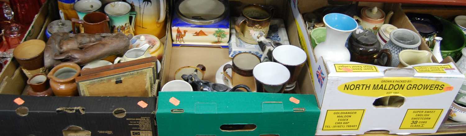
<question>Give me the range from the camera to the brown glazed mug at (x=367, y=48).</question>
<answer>Its depth is about 1.36m.</answer>
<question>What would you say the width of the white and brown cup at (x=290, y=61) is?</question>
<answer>Just about 0.10m.</answer>
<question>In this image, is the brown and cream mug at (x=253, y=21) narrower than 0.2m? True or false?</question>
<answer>true</answer>
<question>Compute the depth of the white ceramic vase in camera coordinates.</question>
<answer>Roughly 1.30m from the viewpoint.</answer>
